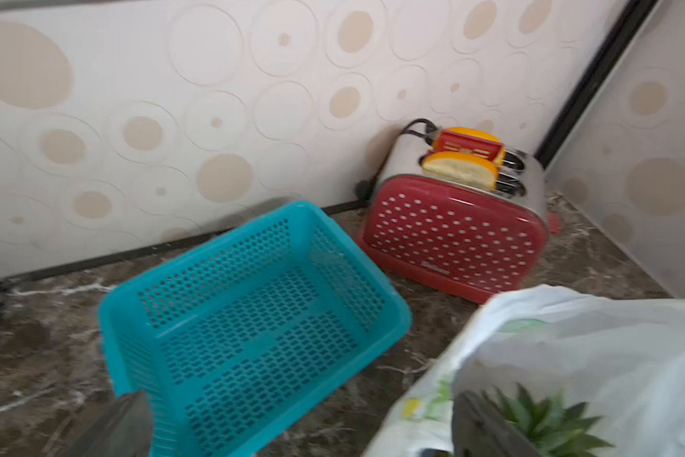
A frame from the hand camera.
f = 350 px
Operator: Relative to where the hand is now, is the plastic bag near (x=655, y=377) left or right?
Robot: right
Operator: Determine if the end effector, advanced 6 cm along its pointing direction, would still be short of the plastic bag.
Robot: Yes
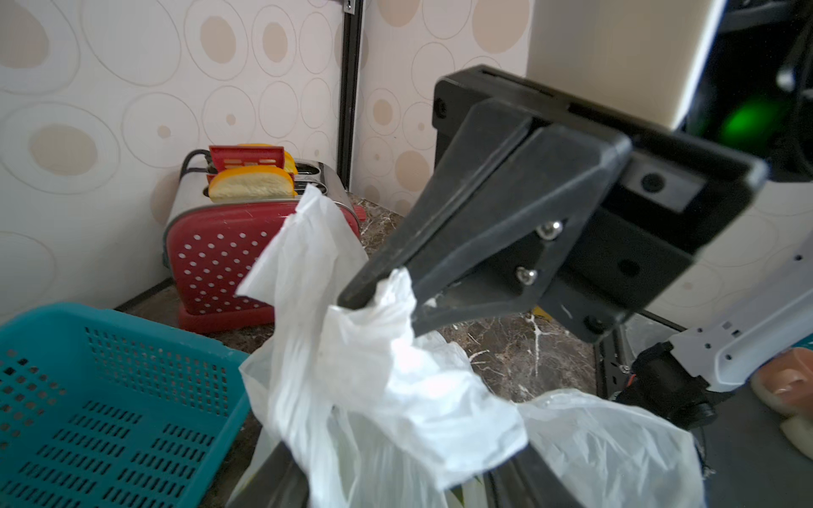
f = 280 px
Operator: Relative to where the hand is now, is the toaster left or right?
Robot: left
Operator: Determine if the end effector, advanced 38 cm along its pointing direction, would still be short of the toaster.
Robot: No
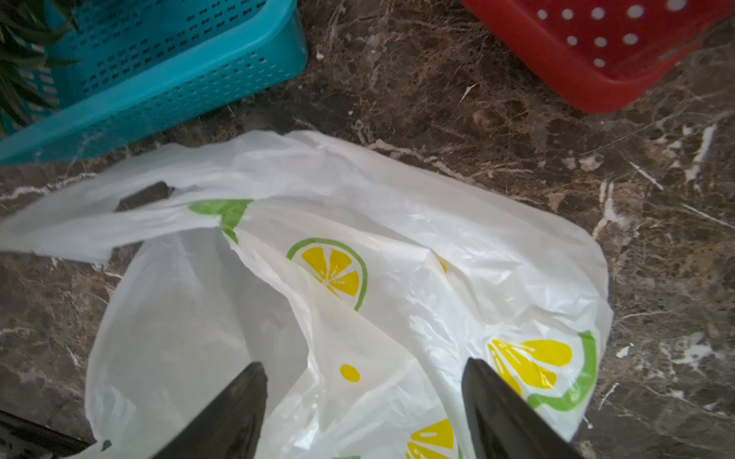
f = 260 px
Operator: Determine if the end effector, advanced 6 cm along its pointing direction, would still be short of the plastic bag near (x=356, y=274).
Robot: Yes
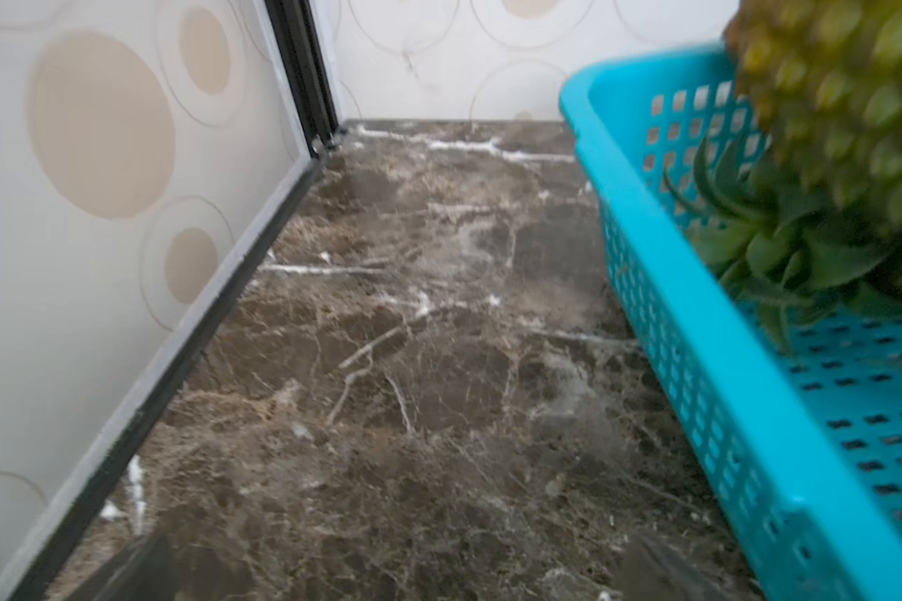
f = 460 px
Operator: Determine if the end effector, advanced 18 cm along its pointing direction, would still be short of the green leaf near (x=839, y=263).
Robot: No
